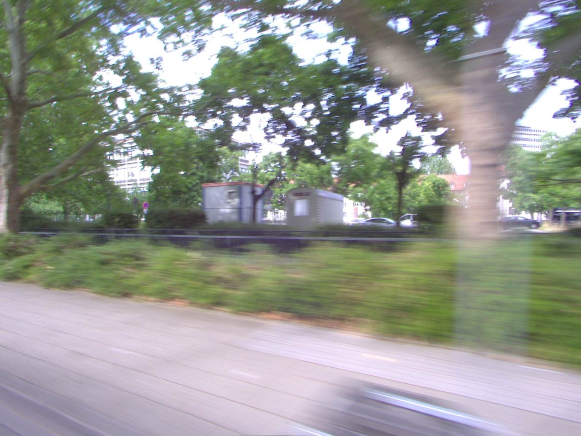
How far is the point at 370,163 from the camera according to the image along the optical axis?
93.1ft

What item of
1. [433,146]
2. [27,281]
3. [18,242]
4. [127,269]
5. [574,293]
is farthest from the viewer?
[433,146]

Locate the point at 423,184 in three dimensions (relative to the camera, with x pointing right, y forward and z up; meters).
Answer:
(23.78, 65.03, 5.83)

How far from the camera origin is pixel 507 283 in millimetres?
3633

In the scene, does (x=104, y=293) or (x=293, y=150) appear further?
(x=293, y=150)

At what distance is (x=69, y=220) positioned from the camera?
72.7 ft

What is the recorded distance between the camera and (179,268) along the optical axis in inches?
229

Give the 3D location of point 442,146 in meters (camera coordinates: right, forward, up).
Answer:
(7.05, 17.01, 3.22)

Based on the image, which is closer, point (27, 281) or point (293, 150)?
point (27, 281)

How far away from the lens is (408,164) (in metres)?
17.1

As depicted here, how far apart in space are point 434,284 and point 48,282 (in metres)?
7.40

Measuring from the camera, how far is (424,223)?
10.9 meters

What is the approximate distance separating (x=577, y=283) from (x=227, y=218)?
19.1 meters

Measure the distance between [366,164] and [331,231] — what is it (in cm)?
1524

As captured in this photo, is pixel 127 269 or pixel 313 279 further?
pixel 127 269

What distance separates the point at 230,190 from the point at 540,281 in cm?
1914

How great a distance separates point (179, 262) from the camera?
5.85 meters

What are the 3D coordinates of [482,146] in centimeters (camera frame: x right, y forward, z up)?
(212, 405, 76)

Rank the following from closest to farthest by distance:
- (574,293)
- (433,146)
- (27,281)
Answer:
(574,293)
(27,281)
(433,146)

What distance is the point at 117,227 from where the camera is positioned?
59.3ft

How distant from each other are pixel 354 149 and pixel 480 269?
70.5 ft

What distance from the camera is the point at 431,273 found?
13.0 ft

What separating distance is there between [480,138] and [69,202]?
26.2 metres
